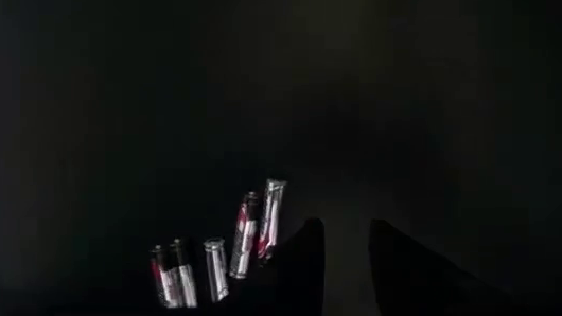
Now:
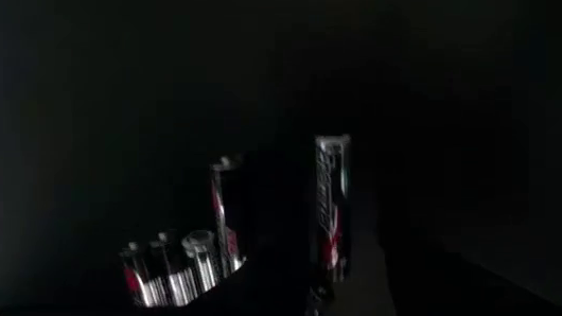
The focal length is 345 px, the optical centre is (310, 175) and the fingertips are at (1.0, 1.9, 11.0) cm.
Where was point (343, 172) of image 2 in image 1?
[274, 204]
